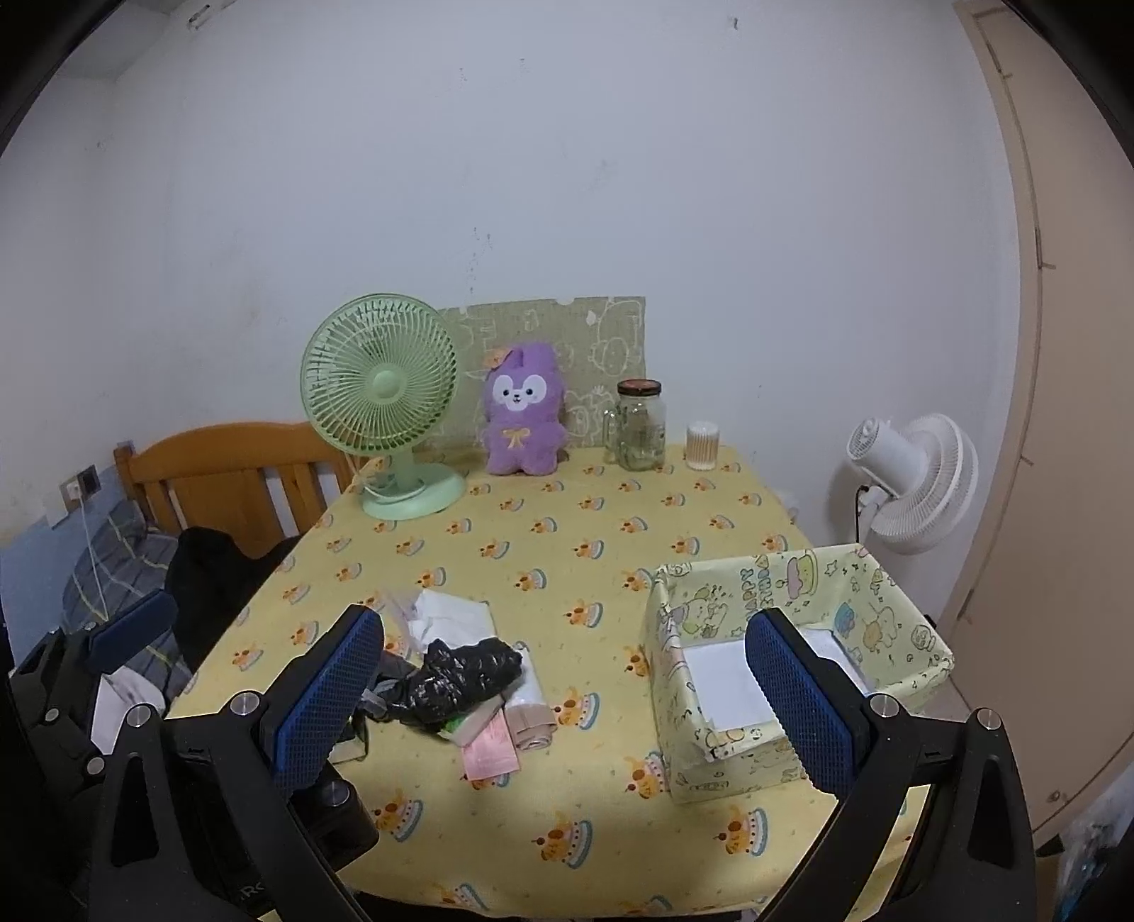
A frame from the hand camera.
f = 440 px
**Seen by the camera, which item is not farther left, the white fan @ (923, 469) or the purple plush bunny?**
the white fan

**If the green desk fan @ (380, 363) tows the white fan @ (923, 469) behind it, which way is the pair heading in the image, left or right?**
left

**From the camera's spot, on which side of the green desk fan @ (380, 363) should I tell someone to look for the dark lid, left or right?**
right

